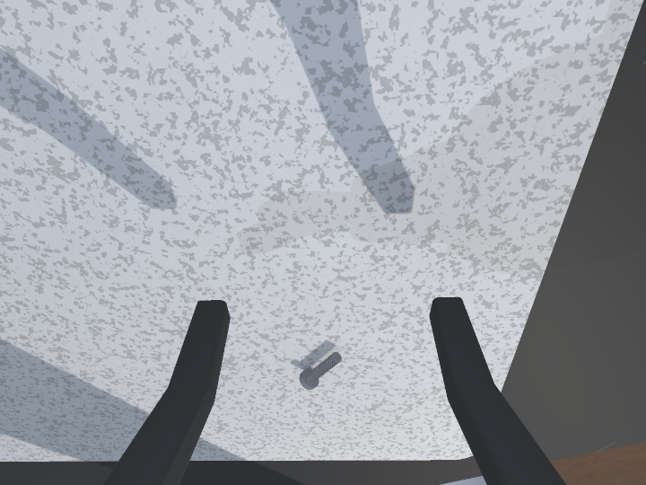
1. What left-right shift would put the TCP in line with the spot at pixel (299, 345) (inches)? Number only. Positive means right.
-0.5
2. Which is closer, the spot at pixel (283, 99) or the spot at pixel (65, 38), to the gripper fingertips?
spot at pixel (283, 99)
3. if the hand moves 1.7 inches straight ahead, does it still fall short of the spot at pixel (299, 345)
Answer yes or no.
No
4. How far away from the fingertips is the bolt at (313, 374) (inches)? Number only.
3.0
